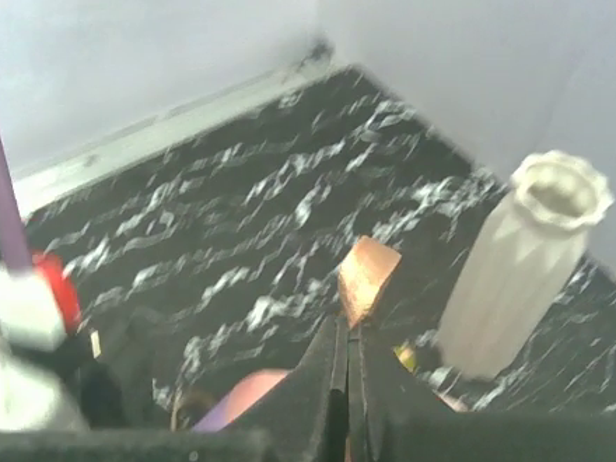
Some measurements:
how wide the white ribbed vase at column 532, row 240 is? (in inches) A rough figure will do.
3 inches or so.

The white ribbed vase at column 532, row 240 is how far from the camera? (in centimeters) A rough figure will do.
Maybe 44 centimeters.

